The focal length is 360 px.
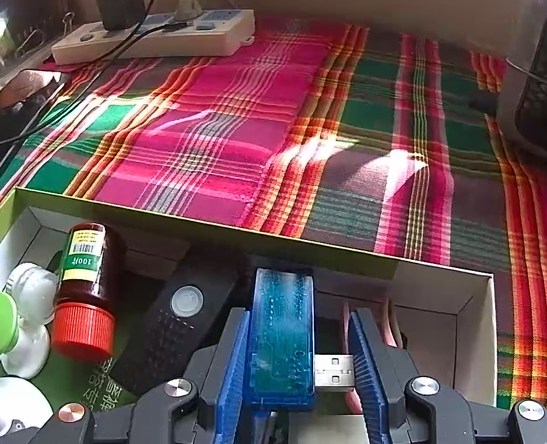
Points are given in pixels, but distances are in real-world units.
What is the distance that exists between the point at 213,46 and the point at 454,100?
0.22 metres

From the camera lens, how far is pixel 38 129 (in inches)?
10.18

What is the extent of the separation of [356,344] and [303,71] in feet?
0.81

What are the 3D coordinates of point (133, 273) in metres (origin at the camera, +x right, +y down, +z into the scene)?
(-0.070, 0.025, 0.168)

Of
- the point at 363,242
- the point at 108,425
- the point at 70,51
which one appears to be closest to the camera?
the point at 108,425

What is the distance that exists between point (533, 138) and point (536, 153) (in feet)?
0.04

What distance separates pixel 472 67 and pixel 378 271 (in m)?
0.29

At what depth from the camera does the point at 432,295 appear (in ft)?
0.44

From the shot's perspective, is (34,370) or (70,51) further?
(70,51)

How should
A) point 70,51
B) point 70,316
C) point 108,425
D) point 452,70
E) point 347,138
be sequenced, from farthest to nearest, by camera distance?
point 70,51 > point 452,70 > point 347,138 > point 70,316 > point 108,425

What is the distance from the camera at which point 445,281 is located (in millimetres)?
125

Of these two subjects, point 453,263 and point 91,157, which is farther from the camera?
point 91,157

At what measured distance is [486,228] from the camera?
0.572 feet

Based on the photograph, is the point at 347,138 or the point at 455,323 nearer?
the point at 455,323

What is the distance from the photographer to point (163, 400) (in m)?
0.07

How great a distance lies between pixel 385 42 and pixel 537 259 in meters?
0.27

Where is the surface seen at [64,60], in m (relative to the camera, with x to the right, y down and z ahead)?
(-0.262, -0.200, 0.358)

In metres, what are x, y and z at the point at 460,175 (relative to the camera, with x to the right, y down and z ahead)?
(0.116, -0.030, 0.201)

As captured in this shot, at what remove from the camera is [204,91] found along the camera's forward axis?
0.898 ft

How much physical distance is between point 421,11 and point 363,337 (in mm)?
372

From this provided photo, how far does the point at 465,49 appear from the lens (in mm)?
320

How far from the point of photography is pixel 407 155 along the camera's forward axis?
0.21 meters

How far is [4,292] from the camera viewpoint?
0.424ft
